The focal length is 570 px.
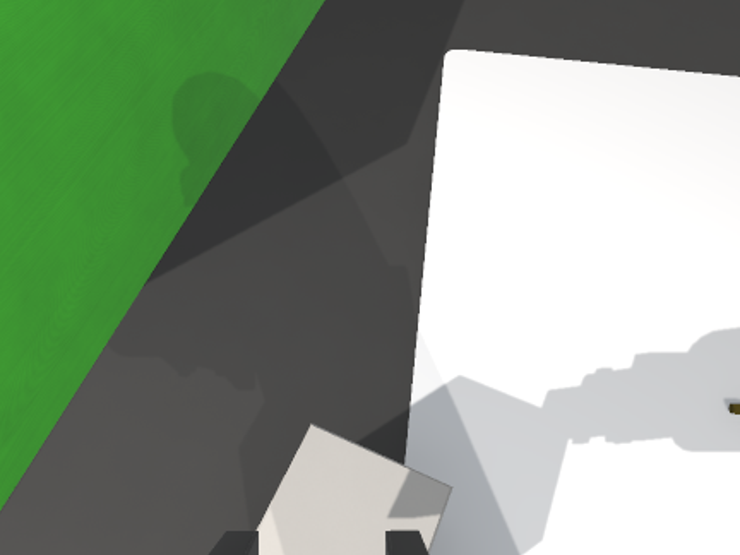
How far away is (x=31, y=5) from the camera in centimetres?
44.5

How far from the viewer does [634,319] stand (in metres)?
0.249

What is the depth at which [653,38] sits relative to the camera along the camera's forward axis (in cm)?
36.7

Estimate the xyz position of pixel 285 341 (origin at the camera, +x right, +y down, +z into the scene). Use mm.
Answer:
(-36, 27, 241)

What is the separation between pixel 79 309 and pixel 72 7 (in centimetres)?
29.1

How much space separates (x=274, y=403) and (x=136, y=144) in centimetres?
49.0

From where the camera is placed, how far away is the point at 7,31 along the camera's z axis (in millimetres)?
431

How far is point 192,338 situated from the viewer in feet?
0.792

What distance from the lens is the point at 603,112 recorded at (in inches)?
12.74

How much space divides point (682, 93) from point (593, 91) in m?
0.052

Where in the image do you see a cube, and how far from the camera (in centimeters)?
[341,526], 15.7 centimeters

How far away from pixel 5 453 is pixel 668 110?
626mm

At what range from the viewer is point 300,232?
10.80 inches

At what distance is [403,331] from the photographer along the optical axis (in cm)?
24.5

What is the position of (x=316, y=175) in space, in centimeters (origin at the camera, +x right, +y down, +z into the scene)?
(-2.8, -5.3, 29.5)
